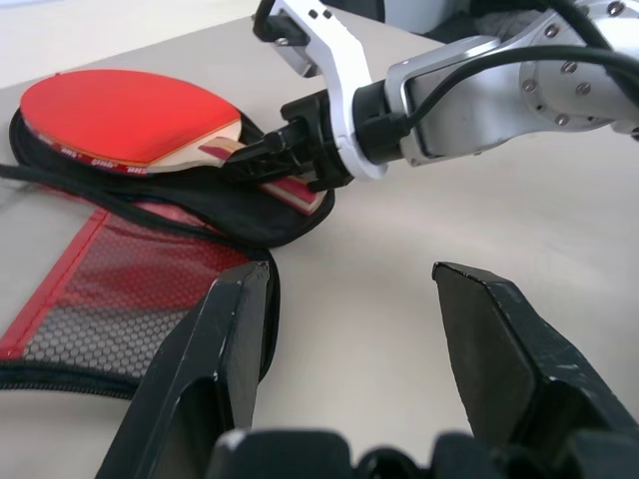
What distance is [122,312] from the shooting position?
20.7 centimetres

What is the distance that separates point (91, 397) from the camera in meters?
0.180

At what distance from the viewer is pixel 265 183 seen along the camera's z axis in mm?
275

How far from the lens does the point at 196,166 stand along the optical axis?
286mm

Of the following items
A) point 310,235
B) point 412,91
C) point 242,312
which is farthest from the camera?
point 310,235

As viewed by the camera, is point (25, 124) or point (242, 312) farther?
point (25, 124)

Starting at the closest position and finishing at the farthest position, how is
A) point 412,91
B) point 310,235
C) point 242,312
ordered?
point 242,312 → point 412,91 → point 310,235

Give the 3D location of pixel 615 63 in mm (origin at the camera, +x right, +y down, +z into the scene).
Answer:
(116, -70, 153)

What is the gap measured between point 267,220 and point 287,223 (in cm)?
1.4

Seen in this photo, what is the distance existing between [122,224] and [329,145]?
0.461 ft

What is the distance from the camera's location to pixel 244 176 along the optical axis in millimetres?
271

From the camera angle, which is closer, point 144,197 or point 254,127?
point 144,197

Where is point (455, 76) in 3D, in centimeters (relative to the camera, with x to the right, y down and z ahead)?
(6.4, -7.8, 18.4)

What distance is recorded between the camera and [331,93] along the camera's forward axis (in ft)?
0.716

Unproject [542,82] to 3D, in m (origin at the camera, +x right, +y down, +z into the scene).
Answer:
(0.101, -0.073, 0.178)

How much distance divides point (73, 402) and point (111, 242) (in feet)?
0.317

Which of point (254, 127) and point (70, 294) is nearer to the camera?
point (70, 294)

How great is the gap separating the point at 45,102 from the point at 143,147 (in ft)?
0.298

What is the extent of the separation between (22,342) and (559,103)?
0.888ft

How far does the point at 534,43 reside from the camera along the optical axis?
0.175m

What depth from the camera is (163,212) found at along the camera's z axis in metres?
0.255

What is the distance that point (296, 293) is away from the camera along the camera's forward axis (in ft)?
0.794

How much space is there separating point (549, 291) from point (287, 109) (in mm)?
216
